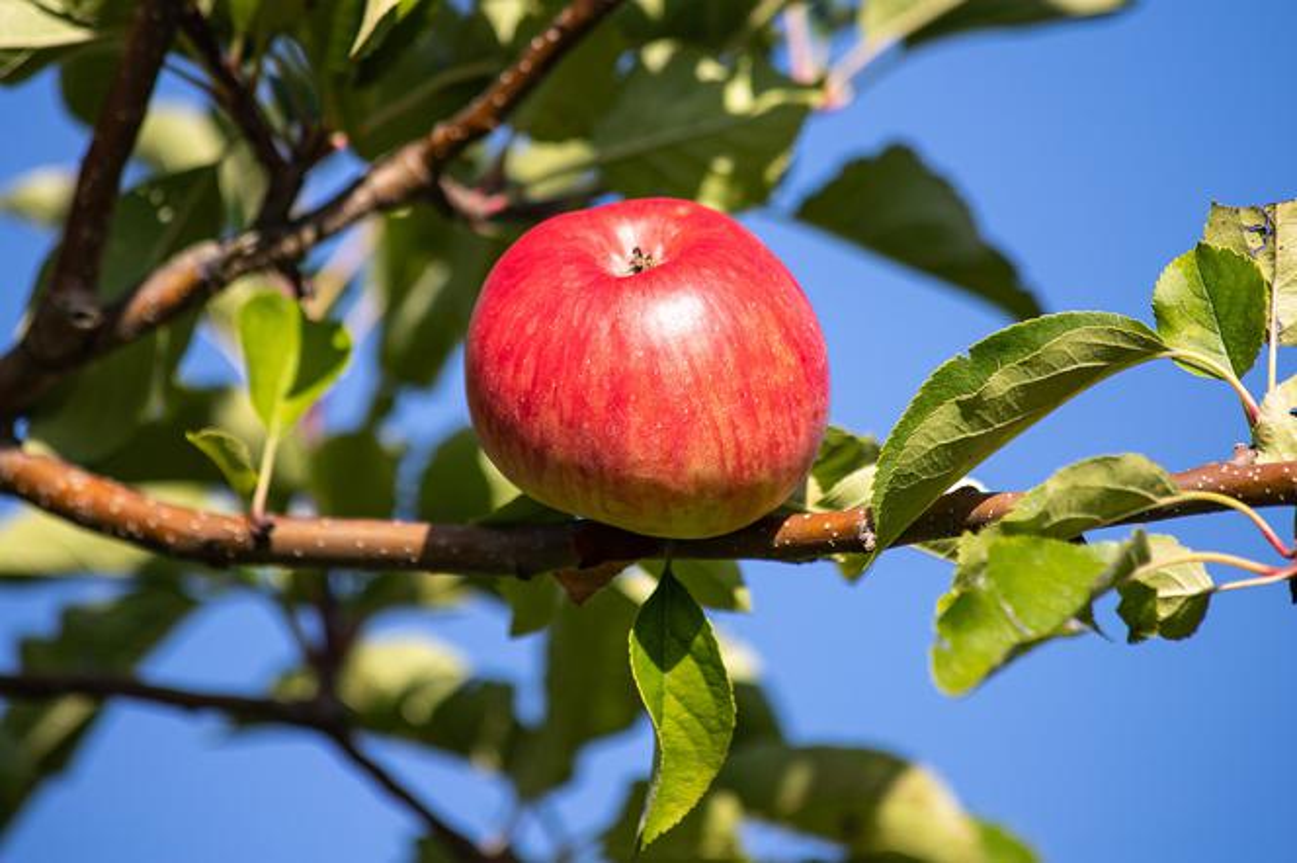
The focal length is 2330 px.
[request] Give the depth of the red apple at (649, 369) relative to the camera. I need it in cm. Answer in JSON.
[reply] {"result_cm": 46.7}
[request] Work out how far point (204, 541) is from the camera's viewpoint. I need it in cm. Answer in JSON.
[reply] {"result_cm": 53.7}
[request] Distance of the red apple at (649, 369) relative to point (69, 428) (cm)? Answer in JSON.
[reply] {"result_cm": 25.2}
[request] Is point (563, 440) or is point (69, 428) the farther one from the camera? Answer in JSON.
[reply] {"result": "point (69, 428)"}
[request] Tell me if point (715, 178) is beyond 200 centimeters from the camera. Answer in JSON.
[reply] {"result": false}
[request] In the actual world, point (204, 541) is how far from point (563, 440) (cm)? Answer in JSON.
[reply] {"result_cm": 11.1}
